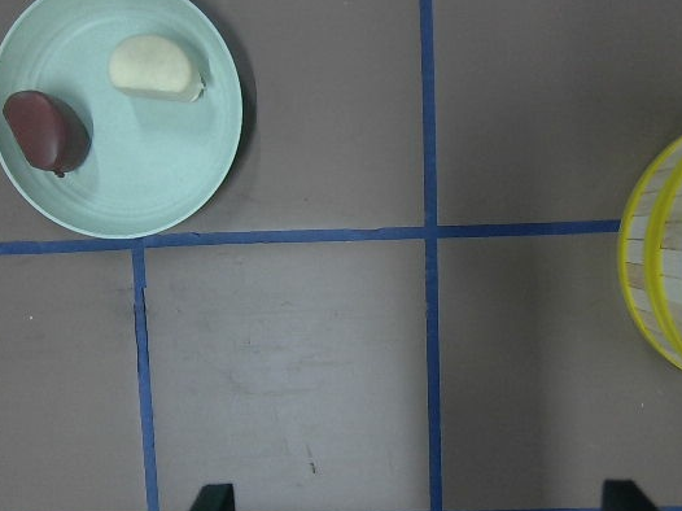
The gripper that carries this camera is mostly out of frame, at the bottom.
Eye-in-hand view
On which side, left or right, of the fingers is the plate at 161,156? left
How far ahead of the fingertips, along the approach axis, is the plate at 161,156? Roughly 0.338 metres.
